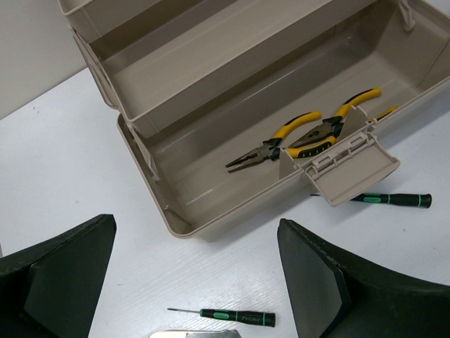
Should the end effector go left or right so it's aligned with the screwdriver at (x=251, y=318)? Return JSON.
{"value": "right"}

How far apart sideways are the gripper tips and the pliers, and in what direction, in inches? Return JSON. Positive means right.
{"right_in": 6.8}

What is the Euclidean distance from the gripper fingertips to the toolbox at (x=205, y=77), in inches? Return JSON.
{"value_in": 9.8}

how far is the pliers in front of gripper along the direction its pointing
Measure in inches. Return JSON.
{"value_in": 10.5}

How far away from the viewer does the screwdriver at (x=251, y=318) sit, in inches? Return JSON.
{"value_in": 15.0}

